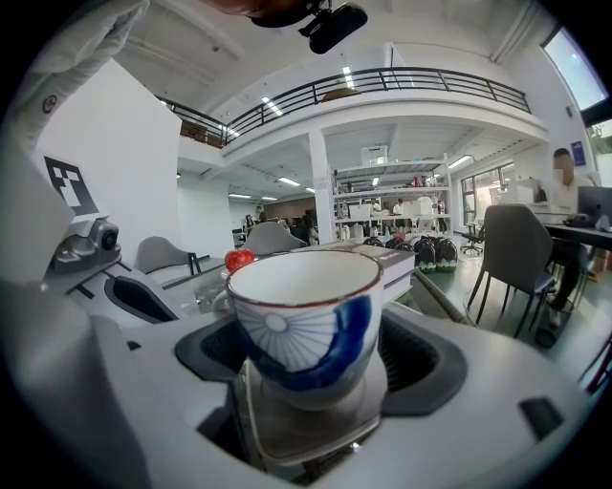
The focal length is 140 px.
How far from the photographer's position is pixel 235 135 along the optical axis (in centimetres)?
288.8

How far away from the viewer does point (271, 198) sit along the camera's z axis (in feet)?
17.333

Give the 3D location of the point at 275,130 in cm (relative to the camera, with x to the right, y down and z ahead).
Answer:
(-66.4, -218.1, 242.6)

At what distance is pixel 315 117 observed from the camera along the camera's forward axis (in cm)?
209.6

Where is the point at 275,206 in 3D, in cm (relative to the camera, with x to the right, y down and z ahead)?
(-125.9, -126.3, 527.9)

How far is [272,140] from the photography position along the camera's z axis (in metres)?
2.511

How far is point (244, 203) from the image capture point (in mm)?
5243

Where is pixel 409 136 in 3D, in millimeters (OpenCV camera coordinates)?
(2350, -2450, 2550)

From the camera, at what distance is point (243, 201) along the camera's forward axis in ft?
17.198

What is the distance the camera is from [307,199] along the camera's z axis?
4962mm

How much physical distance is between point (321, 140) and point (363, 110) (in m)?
0.878

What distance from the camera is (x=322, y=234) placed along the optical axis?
2467 millimetres

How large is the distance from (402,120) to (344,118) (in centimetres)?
109.3

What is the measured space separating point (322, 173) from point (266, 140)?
4.801 feet

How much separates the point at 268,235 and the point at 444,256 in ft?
6.792

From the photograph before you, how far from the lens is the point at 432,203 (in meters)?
1.798
